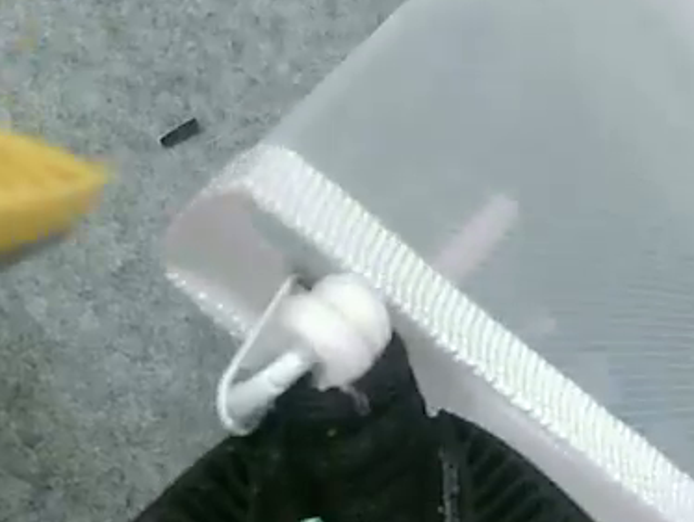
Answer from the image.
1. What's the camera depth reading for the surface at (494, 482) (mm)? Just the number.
111
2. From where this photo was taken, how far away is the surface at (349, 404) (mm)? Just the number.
120
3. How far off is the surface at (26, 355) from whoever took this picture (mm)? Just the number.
265
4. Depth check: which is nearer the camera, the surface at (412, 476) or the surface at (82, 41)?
surface at (412, 476)
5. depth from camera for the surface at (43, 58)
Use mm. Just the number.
266
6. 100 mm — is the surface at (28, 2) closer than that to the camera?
no
